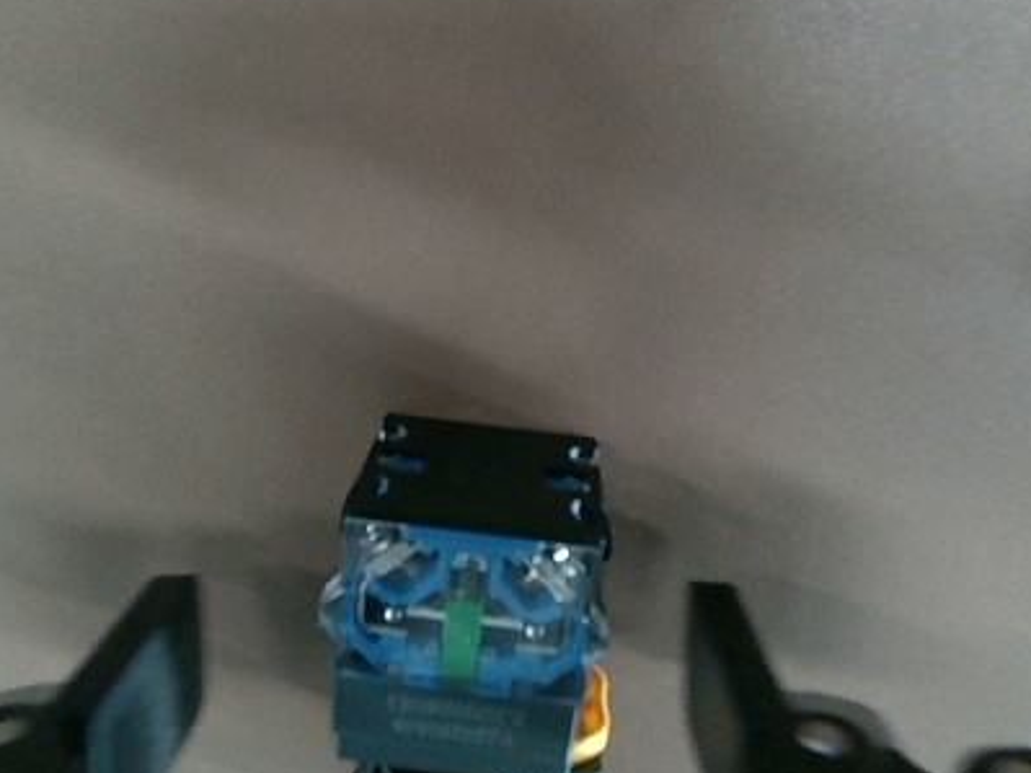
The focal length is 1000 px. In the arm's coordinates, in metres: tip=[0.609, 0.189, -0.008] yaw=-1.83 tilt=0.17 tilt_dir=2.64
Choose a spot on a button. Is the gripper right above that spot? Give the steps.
Button: pixel (461, 626)
Spot straight below the gripper: (452, 618)
Error right in the picture ~ 0.005 m
Error up in the picture ~ 0.022 m
Picture right, in the arm's axes = (cos(yaw), sin(yaw)) = (cos(-1.83), sin(-1.83)) = (-0.256, -0.967)
Picture up, in the arm's axes = (-sin(yaw), cos(yaw)) = (0.967, -0.256)
Move = error right * picture right + error up * picture up = 0.005 * (-0.256, -0.967) + 0.022 * (0.967, -0.256) = (0.020, -0.010) m
Goal = tip + move = (0.609, 0.189) + (0.020, -0.010) = (0.629, 0.179) m
Distance to move = sqrt(0.020**2 + (-0.010)**2) = 0.022 m
Lined up (within 0.02 m)? 0.022 >= 0.02, so no
